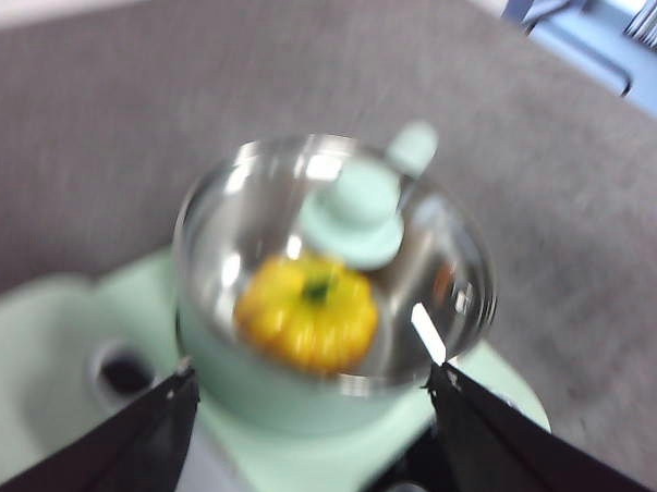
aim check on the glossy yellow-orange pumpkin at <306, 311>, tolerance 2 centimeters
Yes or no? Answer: no
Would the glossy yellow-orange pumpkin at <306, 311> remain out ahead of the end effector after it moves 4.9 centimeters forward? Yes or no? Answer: yes
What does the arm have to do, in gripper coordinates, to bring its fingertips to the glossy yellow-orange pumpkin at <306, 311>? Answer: 0.6 centimeters left, 3.8 centimeters down and 11.5 centimeters forward
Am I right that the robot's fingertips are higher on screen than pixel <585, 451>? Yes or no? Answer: yes
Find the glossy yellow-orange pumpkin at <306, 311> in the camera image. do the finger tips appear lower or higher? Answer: lower
